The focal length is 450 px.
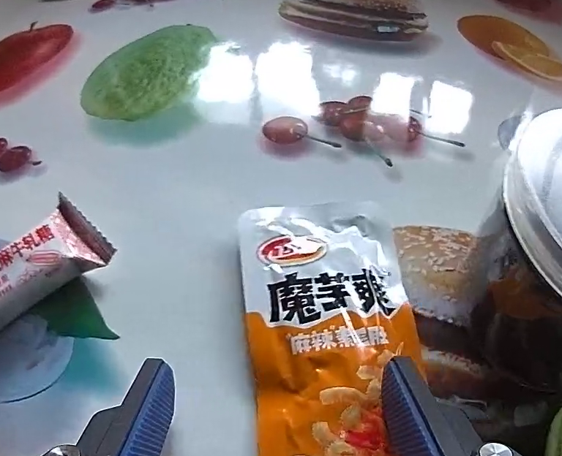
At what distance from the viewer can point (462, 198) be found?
16.9 cm

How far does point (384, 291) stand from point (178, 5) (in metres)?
0.237

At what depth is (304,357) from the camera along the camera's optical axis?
0.127m

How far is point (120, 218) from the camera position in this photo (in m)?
0.166

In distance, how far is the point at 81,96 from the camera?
0.215 metres

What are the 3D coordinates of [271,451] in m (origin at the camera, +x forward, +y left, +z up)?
(0.113, 0.003, -0.062)

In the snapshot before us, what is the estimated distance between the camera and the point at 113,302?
0.145m

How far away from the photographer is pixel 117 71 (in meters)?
0.226

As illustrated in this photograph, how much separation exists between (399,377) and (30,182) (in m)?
0.172

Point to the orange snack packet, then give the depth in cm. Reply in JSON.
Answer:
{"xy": [328, 397], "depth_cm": 12.1}

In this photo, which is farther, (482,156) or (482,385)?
(482,156)

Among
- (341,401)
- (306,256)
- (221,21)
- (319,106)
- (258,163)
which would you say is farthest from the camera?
(221,21)

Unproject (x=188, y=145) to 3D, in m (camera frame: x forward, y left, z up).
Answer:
(0.188, 0.039, 0.036)

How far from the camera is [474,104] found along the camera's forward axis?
0.204m

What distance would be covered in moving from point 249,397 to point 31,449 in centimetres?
7.3

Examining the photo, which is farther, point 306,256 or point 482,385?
point 306,256

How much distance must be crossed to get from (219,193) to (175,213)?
19 mm

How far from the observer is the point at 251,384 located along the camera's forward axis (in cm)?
12.8
